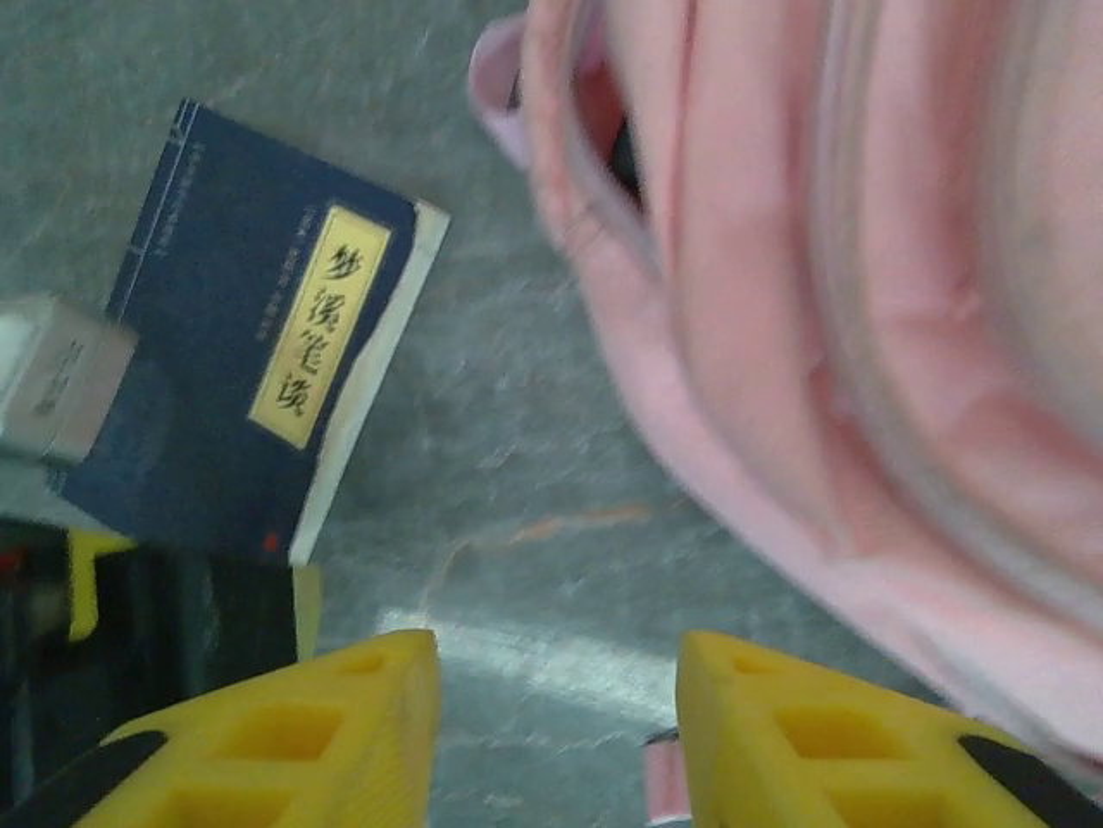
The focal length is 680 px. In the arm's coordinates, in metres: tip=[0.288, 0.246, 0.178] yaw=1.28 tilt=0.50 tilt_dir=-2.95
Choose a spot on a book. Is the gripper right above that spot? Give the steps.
Book: at (273, 275)
Where the gripper would land: (666, 500)
Error right in the picture: about -0.157 m
Error up in the picture: about 0.086 m
Picture right, in the arm's axes = (cos(yaw), sin(yaw)) = (cos(1.28), sin(1.28)) = (0.287, 0.958)
Picture up, in the arm's axes = (-sin(yaw), cos(yaw)) = (-0.958, 0.287)
Move = error right * picture right + error up * picture up = -0.157 * (0.287, 0.958) + 0.086 * (-0.958, 0.287) = (-0.127, -0.126) m
Target = tip + move = (0.288, 0.246) + (-0.127, -0.126) = (0.161, 0.120) m
Length of the move = sqrt((-0.127)^2 + (-0.126)^2) = 0.179 m
Lined up (within 0.02 m)? 0.179 >= 0.02, so no
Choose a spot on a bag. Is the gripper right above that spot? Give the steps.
Bag: at (845, 285)
Where the gripper would land: (666, 500)
Error right in the picture: about 0.043 m
Error up in the picture: about 0.058 m
Picture right, in the arm's axes = (cos(yaw), sin(yaw)) = (cos(1.28), sin(1.28)) = (0.287, 0.958)
Picture up, in the arm's axes = (-sin(yaw), cos(yaw)) = (-0.958, 0.287)
Move = error right * picture right + error up * picture up = 0.043 * (0.287, 0.958) + 0.058 * (-0.958, 0.287) = (-0.043, 0.058) m
Target = tip + move = (0.288, 0.246) + (-0.043, 0.058) = (0.245, 0.304) m
Length of the move = sqrt((-0.043)^2 + 0.058^2) = 0.072 m
Lined up (within 0.02 m)? 0.072 >= 0.02, so no
